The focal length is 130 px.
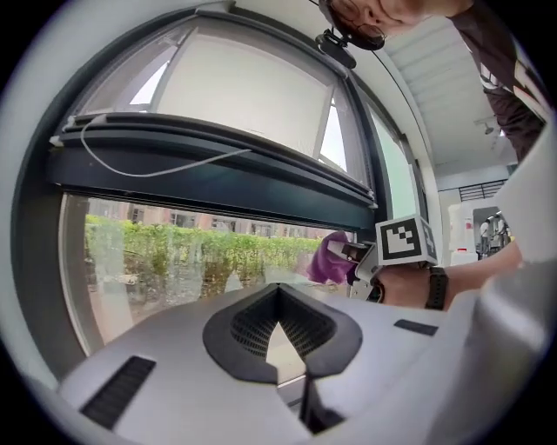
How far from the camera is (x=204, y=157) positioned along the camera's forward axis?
0.535 ft

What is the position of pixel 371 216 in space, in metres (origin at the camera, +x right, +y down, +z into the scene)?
(0.302, -0.012, 0.375)

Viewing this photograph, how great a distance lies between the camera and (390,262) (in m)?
0.125

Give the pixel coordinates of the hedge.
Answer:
[175, 248]

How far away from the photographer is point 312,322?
2.60 inches

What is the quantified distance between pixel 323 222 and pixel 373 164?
0.329 metres

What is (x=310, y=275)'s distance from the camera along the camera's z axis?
0.277 metres

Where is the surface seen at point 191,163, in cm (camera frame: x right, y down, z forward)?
(-12.1, -8.1, 15.8)

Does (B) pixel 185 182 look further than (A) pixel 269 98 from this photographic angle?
No

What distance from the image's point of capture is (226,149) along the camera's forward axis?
0.166 meters

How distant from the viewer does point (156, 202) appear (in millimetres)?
183

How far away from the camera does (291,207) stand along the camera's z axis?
23.5cm

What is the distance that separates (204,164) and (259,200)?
3.92 inches

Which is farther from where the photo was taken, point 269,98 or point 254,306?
point 269,98

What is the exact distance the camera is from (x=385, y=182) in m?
0.370

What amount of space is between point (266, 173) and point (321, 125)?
568 millimetres

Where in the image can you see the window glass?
(175,270)

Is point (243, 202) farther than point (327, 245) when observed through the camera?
No

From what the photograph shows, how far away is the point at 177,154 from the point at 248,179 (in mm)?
111
